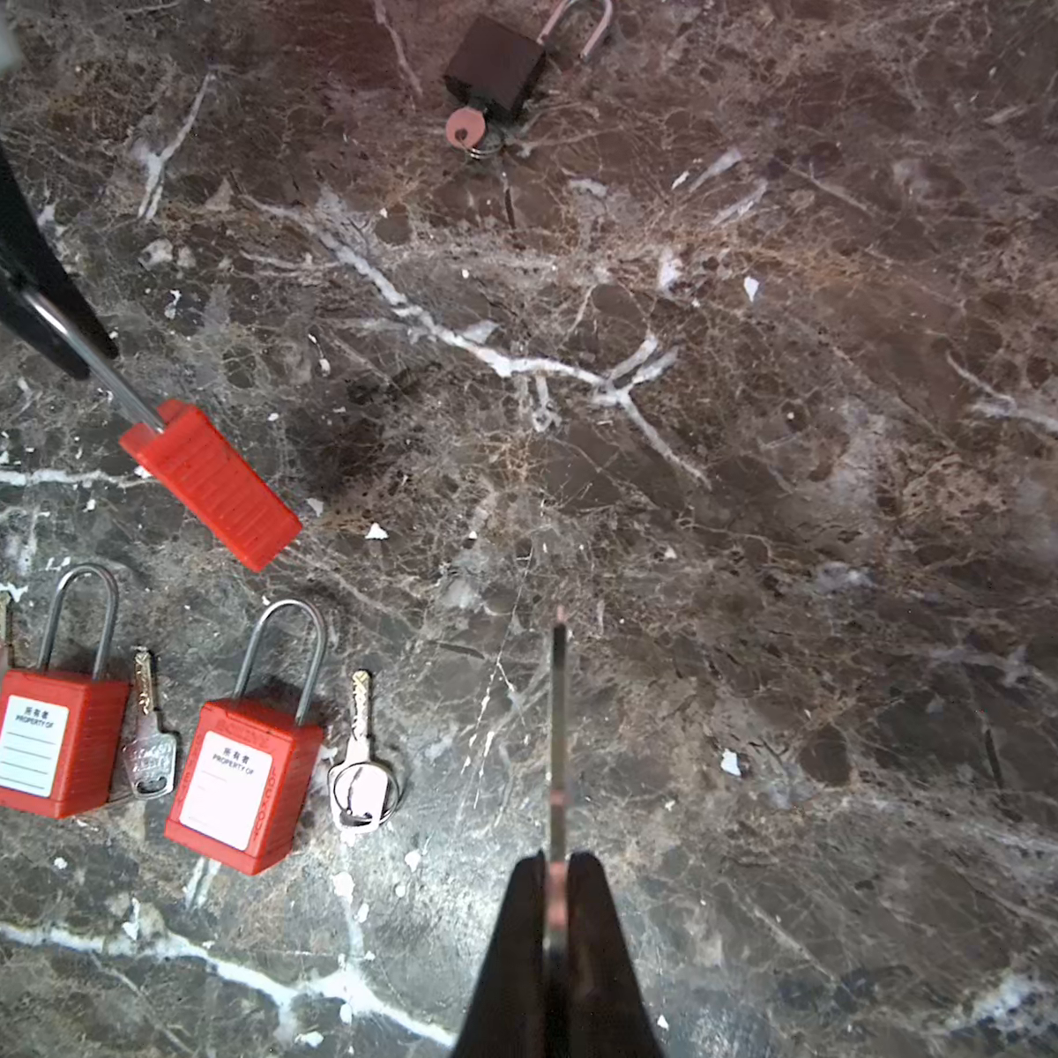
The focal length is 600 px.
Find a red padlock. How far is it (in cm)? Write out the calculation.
Pixel: (254, 751)
Endpoints: (200, 715), (318, 751)
Size in pixels = sqrt((318 - 200)^2 + (751 - 715)^2) = 123 px
True size: about 4.3 cm
Distance from the camera = focal length * true size / size in pixels = 600 * 4.3 / 123 = 21.0 cm
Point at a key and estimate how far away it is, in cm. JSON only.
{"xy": [148, 755], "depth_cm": 23.3}
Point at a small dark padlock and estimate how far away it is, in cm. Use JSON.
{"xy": [495, 68], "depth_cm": 23.7}
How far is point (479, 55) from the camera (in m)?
0.239
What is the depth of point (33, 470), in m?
0.262
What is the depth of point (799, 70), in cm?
22.7
